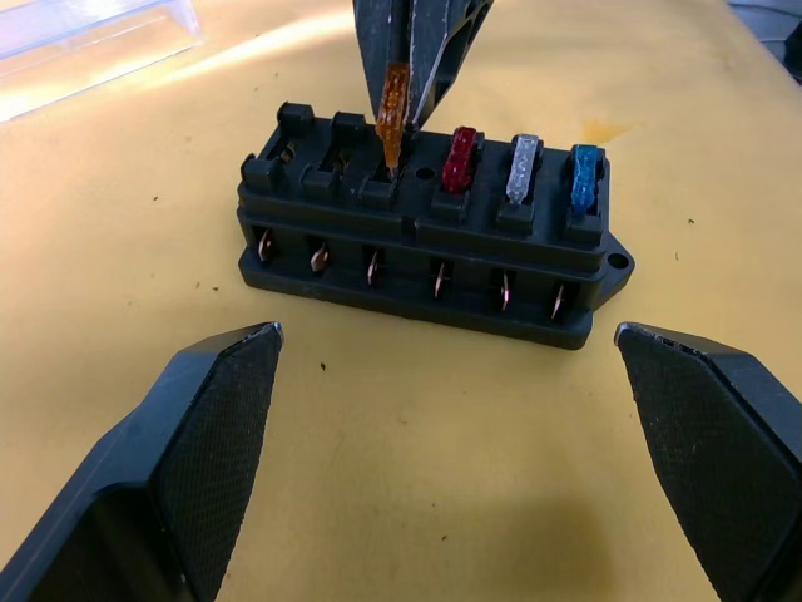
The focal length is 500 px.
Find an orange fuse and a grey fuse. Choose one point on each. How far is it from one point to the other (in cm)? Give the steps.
Orange fuse: at (391, 113), depth ≈ 10.9 cm
Grey fuse: at (523, 169), depth ≈ 11.7 cm
Gap in the image plane ≈ 3.3 cm
Depth gap = 11.7 - 10.9 = 0.8 cm
Distance = √(gap in the image plane² + depth gap²) = √(3.3² + 0.8²) = 3.4 cm
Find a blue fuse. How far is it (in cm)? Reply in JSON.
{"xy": [585, 176], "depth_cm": 11.4}
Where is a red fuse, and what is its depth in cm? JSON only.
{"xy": [463, 156], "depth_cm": 11.9}
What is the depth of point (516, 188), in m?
0.11
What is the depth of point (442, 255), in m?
0.12
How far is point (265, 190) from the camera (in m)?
0.12
